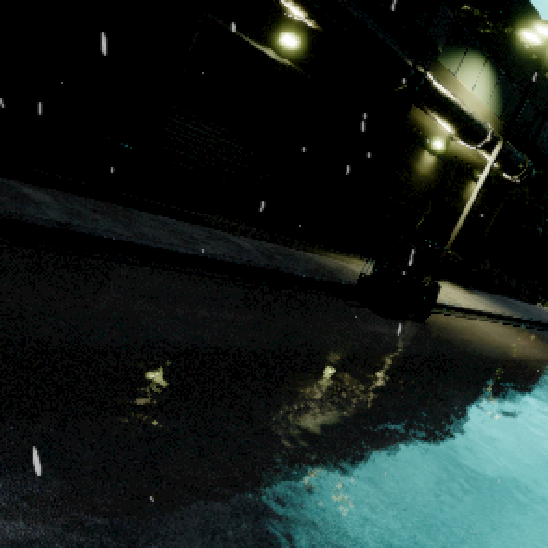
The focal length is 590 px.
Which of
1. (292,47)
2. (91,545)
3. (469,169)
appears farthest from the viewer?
(469,169)

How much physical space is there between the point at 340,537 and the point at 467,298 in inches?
820

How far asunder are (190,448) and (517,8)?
21.8m

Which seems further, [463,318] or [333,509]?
[463,318]

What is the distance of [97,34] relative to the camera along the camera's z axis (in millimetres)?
13446

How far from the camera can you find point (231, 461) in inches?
233

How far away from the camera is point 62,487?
472 centimetres

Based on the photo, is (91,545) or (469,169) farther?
(469,169)

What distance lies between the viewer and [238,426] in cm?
668

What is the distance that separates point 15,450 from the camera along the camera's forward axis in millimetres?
4965

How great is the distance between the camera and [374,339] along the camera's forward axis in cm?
1277

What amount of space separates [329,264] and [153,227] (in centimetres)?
637

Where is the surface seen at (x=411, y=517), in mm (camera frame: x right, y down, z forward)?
(1522, 2680, 6114)

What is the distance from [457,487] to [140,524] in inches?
174

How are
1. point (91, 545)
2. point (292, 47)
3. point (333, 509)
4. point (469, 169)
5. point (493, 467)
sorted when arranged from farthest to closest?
point (469, 169) → point (292, 47) → point (493, 467) → point (333, 509) → point (91, 545)

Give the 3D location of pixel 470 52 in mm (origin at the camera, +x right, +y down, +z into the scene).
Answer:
(7299, -7936, 21790)

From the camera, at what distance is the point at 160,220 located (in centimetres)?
1387

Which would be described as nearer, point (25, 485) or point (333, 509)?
point (25, 485)

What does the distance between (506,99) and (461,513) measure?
72.5 feet

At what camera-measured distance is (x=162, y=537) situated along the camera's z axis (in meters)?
4.53

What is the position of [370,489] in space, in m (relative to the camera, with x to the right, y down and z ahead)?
(1.11, 2.44, 6.38)

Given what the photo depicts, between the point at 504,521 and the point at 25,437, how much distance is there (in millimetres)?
5466

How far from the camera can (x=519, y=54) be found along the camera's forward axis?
2364 centimetres
